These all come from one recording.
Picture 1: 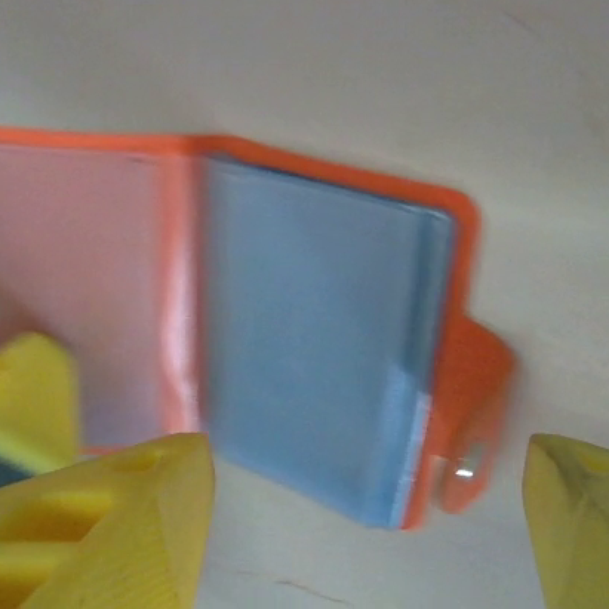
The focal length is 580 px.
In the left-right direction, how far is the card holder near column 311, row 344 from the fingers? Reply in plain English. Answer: 0.015 metres left, approximately.
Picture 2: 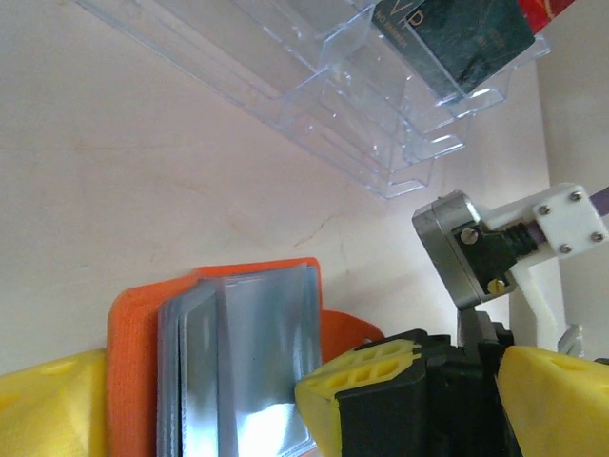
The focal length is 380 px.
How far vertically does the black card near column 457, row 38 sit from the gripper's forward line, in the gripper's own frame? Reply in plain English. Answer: Target offset 0.077 metres up.
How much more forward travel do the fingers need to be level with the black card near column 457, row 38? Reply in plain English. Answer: Roughly 0.145 metres.
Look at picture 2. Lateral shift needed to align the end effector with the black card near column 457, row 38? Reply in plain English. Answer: Roughly 0.075 metres right.
